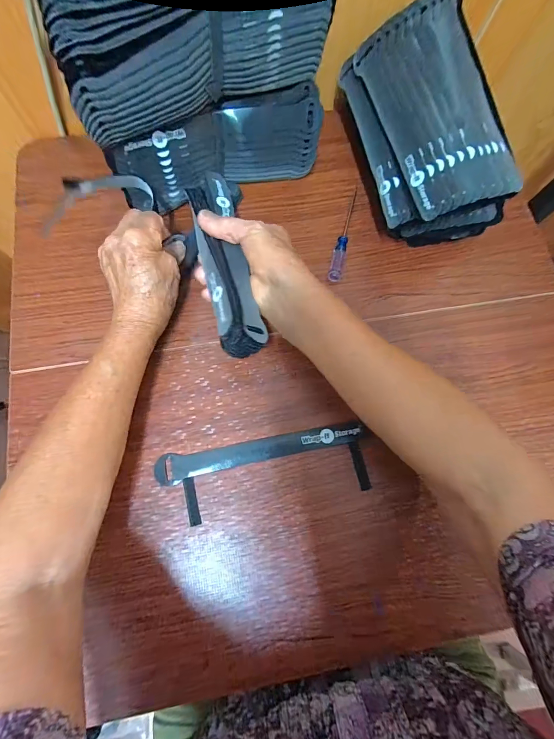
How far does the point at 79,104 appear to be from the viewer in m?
0.22

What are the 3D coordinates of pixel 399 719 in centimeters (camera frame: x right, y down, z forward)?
(7.9, 22.7, 22.7)

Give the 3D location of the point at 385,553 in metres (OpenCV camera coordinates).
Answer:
(0.092, 0.159, 0.301)

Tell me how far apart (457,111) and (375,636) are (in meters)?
0.45

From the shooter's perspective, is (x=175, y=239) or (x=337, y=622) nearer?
(x=337, y=622)

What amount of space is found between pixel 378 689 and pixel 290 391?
0.772 feet

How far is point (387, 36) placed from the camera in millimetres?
323

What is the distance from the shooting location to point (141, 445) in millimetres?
304

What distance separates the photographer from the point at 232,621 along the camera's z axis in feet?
0.93

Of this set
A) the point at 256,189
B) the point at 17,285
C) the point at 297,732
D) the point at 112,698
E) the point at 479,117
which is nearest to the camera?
the point at 297,732

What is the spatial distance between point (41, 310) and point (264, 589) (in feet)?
1.10

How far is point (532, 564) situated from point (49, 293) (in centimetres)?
43.9

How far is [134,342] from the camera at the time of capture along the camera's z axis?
10.61 inches

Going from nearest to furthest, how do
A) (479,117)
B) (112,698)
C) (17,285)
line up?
(112,698)
(479,117)
(17,285)

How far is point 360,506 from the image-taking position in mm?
310

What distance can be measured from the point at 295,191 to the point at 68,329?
0.29m

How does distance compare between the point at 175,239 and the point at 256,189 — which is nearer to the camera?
the point at 175,239

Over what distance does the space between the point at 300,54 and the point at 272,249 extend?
161mm

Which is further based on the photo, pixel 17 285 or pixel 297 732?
pixel 17 285

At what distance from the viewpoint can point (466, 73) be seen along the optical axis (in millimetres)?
304

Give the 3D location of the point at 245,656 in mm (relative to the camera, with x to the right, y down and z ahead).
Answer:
(-27, 229, 273)

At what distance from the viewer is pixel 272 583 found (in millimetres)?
298

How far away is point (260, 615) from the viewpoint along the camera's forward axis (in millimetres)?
287
